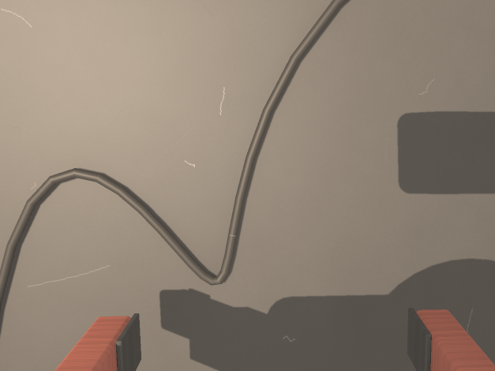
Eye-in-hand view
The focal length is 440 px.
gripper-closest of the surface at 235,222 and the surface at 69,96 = surface at 235,222
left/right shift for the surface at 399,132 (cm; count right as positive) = 4.7
